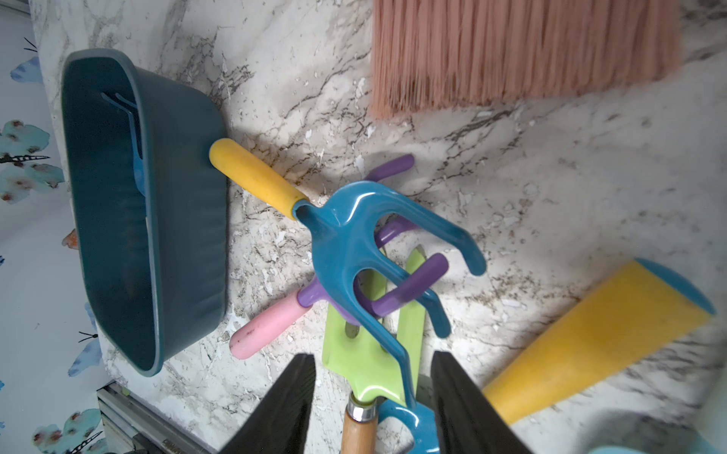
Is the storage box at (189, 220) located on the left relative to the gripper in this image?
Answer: Yes.
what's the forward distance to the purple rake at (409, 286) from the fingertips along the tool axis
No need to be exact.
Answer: 3 cm.
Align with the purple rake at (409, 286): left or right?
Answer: Right.
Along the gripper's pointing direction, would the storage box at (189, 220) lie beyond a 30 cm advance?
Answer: No.
